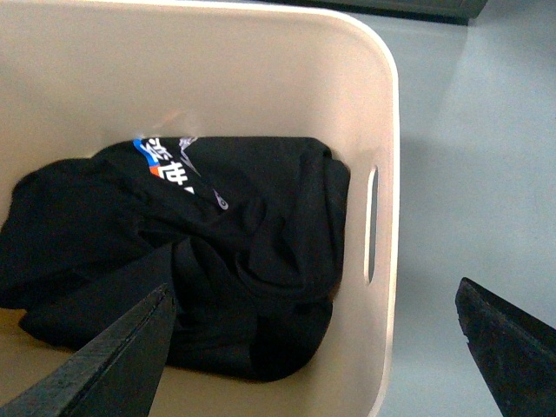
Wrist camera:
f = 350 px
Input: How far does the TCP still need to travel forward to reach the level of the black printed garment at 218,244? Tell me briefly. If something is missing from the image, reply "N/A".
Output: 214mm or so.
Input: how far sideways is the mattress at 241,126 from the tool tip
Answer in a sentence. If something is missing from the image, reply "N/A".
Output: N/A
